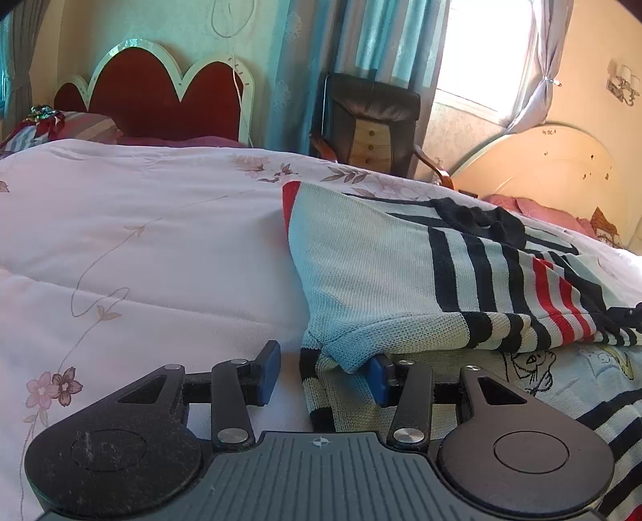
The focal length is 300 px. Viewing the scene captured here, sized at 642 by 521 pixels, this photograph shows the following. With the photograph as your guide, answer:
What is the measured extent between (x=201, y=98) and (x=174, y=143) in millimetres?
271

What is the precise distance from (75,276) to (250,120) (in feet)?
4.816

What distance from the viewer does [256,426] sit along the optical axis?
12.3cm

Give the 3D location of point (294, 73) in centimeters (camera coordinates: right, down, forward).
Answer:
(-12.7, -95.7, 116.9)

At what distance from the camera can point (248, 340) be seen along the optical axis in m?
0.152

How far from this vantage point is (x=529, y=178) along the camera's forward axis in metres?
1.475

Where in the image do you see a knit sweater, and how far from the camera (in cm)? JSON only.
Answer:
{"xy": [381, 261], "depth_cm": 18.9}

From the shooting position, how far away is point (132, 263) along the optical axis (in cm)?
18.1

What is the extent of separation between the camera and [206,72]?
1168 mm

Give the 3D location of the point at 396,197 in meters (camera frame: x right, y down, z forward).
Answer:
(0.089, -0.095, 0.340)

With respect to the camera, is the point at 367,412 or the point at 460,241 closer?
the point at 367,412

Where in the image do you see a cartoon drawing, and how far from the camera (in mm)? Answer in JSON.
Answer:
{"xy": [533, 368], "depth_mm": 169}

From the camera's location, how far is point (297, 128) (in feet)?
4.393

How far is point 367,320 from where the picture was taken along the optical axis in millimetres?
142

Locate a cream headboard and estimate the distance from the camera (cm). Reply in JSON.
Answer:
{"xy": [541, 160], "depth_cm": 138.8}

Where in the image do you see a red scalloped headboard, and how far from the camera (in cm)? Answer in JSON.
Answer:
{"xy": [160, 100], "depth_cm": 122.2}

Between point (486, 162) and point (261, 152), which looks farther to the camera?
point (486, 162)

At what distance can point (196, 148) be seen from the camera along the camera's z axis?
1.198ft

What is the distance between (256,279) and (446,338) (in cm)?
11.8

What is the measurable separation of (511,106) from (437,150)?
1.915 feet

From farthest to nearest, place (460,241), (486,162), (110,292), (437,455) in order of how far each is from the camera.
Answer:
(486,162)
(460,241)
(110,292)
(437,455)

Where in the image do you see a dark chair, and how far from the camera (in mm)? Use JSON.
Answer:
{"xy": [369, 120], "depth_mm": 1167}
